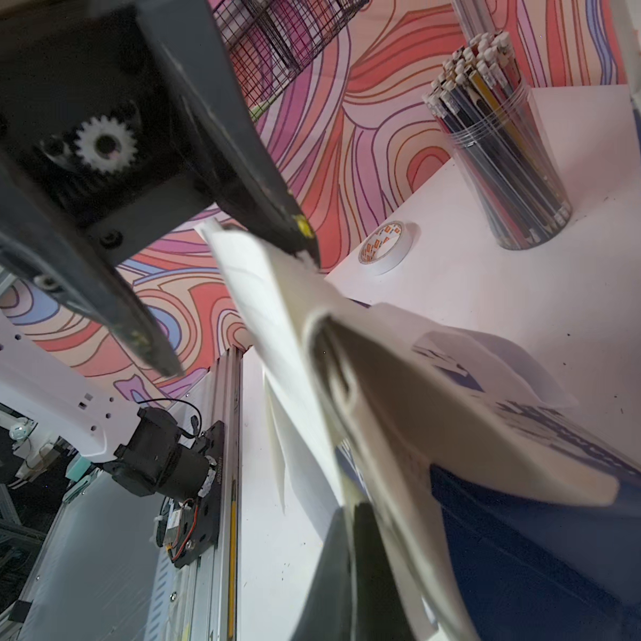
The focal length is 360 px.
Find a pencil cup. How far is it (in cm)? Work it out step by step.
Position in the image: (499, 162)
Edge pixels: (487, 114), (536, 245)
Size in pixels = sqrt((536 - 487)^2 + (245 - 114)^2) = 140 px
Real size ≈ 14.6 cm
Depth = focal length * real size / size in pixels = 360 * 14.6 / 140 = 37.5 cm
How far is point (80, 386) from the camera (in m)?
0.412
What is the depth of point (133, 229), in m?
0.139
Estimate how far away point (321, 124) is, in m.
0.644
